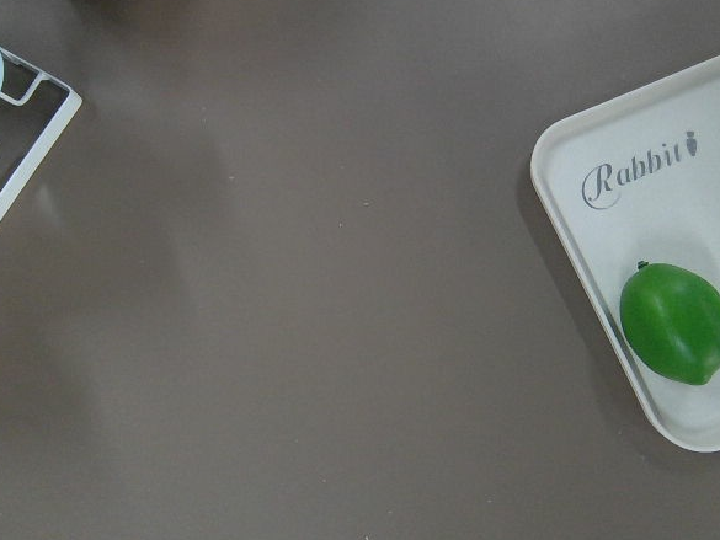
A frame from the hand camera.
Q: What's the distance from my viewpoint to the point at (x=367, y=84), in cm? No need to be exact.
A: Looks like 38 centimeters.
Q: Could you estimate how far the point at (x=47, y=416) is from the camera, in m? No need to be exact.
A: I'd say 0.35 meters.
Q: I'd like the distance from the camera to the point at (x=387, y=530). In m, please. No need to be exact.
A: Its depth is about 0.34 meters.
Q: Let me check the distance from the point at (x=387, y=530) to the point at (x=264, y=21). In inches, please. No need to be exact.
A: Looks like 13 inches.
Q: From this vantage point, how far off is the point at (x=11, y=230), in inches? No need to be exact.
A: The depth is 15 inches.
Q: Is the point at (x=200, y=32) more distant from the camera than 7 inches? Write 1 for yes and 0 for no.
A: 1
